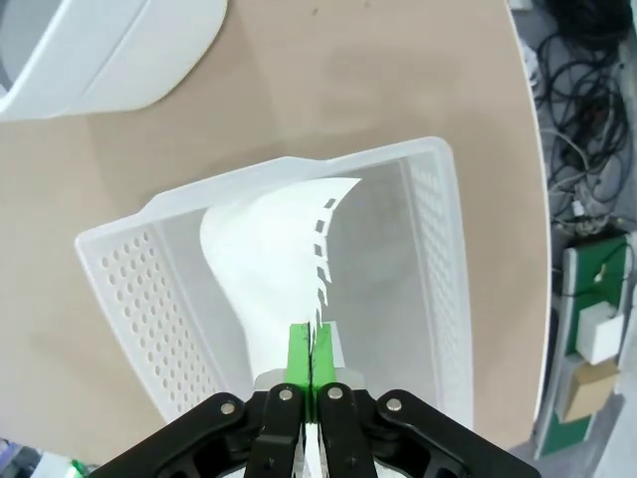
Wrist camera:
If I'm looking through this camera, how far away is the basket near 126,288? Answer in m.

0.213 m

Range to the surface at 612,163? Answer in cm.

91.3 cm

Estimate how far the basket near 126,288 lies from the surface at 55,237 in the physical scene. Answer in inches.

5.2 in

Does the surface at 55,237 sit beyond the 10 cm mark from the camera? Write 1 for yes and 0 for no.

1

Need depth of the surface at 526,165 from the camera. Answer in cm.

21.4 cm

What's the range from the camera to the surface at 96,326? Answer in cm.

29.7 cm

